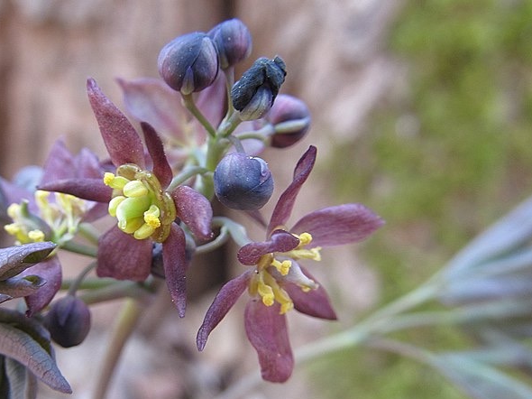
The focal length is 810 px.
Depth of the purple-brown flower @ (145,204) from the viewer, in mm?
66 mm.
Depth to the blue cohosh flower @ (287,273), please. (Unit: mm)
70 mm.
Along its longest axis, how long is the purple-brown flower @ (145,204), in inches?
0.8 in.
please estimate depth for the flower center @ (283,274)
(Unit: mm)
70 mm.
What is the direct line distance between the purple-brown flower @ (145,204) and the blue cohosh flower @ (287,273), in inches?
0.5 in.
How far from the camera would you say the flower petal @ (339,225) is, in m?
0.070 m.
